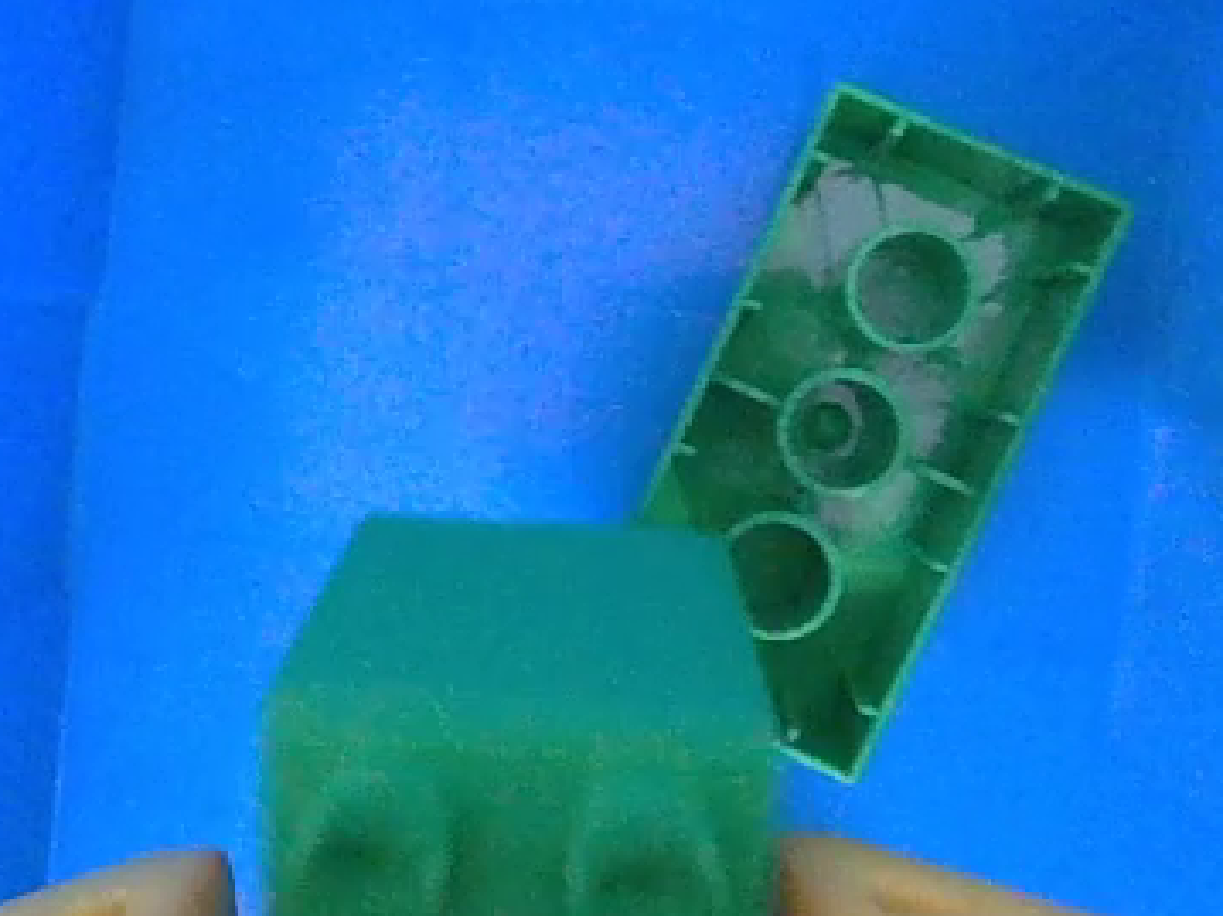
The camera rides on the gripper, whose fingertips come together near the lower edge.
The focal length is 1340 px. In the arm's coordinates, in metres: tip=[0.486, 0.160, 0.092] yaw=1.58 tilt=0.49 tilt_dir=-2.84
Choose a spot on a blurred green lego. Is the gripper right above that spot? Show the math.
Blurred green lego: at (522, 778)
Spot straight below the gripper: (500, 906)
Offset right in the picture ~ 0.004 m
Offset up in the picture ~ 0.013 m
Picture right, in the arm's axes = (cos(yaw), sin(yaw)) = (cos(1.58), sin(1.58)) = (-0.009, 1.000)
Picture up, in the arm's axes = (-sin(yaw), cos(yaw)) = (-1.000, -0.009)
Move = offset right * picture right + offset up * picture up = 0.004 * (-0.009, 1.000) + 0.013 * (-1.000, -0.009) = (-0.013, 0.004) m
New position = tip + move = (0.486, 0.160) + (-0.013, 0.004) = (0.473, 0.164) m
Length of the move = sqrt((-0.013)**2 + 0.004**2) = 0.014 m
Lined up (within 0.02 m)? 0.014 < 0.02, so yes
